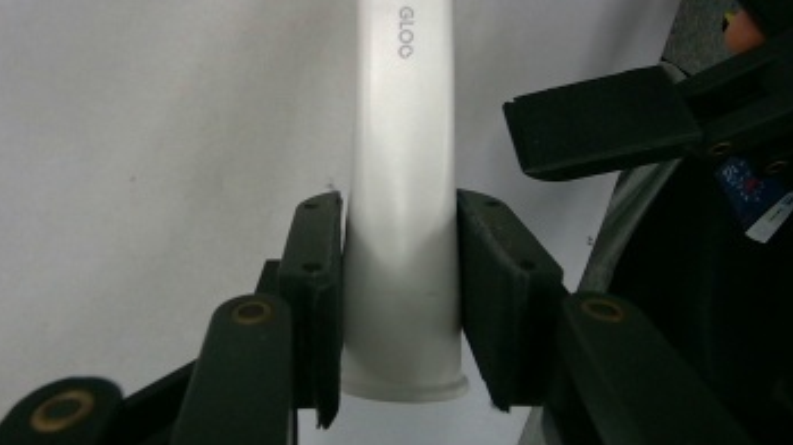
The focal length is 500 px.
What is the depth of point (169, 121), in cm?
15.0
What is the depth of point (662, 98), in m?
0.12
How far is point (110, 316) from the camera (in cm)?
13.9
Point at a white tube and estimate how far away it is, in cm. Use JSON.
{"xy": [401, 298], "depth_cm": 7.7}
